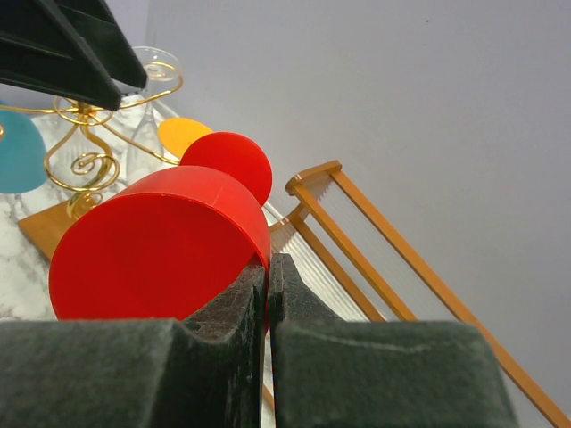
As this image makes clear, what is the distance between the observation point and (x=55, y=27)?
20.0 centimetres

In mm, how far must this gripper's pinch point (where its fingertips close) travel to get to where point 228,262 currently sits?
18

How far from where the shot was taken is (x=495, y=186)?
542mm

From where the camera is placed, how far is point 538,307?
0.582 meters

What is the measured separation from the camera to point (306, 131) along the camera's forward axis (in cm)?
70.7

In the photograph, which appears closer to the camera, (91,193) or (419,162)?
(91,193)

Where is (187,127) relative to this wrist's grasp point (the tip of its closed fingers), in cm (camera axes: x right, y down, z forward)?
(-10.8, -12.0, 25.5)

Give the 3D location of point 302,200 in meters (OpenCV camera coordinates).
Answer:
(0.020, -0.021, 0.469)

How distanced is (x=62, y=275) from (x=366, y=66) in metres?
0.570

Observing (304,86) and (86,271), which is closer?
(86,271)

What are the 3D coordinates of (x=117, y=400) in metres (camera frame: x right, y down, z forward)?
(-0.015, 0.016, 0.030)

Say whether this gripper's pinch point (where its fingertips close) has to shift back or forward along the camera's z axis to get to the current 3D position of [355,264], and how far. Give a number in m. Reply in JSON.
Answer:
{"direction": "forward", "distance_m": 0.291}

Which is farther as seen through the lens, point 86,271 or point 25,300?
point 25,300

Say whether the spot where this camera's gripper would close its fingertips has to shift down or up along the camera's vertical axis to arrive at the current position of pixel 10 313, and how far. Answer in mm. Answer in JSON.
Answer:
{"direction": "down", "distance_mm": 125}

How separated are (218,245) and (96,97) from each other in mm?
150

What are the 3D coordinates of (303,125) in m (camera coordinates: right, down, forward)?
(0.033, -0.181, 0.705)

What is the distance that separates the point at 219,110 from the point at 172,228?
0.736 m

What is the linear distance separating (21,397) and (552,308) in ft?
2.367

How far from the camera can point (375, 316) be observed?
1.862 feet

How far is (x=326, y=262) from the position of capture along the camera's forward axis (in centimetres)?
59.9

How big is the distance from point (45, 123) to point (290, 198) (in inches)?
21.55

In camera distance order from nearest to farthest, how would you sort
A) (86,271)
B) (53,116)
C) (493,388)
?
(493,388) < (86,271) < (53,116)

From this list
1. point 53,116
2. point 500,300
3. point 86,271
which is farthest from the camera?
point 53,116

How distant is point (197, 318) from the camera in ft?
0.264

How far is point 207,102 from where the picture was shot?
2.755 feet

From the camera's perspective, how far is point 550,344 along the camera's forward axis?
0.597 meters

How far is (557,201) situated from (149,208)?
0.574 m
